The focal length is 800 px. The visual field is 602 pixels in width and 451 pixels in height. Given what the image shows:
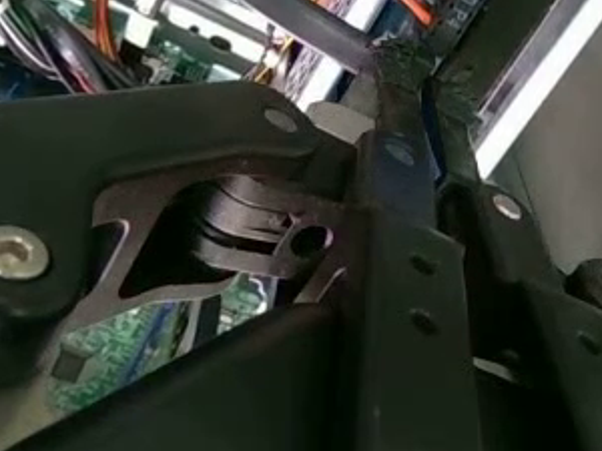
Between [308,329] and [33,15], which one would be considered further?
[33,15]

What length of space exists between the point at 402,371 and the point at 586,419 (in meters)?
0.020

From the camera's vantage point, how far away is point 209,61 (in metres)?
0.318

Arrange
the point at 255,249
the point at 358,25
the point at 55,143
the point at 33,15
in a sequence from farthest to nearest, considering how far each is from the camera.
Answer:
1. the point at 33,15
2. the point at 358,25
3. the point at 255,249
4. the point at 55,143

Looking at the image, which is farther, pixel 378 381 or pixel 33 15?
pixel 33 15

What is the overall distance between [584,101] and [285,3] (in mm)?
148

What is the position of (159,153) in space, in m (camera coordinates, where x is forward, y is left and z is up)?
(0.094, 0.016, 0.009)

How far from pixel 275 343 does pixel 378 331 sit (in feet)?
0.036

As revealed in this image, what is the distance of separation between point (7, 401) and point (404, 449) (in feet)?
0.114

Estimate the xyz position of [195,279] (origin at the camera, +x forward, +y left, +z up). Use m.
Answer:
(0.111, 0.014, -0.007)

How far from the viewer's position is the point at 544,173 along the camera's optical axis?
0.275m

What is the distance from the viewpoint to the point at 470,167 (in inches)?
5.22

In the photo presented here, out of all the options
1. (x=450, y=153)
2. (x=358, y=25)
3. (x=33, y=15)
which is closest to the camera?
(x=450, y=153)

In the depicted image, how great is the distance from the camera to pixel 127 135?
0.307 ft

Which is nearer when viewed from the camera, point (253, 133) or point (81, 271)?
point (81, 271)

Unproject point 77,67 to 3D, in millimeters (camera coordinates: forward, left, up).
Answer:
(252, 70, 50)

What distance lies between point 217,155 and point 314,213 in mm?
18

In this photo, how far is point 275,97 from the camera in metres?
0.118

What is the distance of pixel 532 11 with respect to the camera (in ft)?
0.502

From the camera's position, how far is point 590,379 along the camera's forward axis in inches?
3.38

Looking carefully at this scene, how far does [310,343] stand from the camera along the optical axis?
0.085 metres

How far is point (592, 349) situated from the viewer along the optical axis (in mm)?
92

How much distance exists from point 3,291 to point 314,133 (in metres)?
0.056
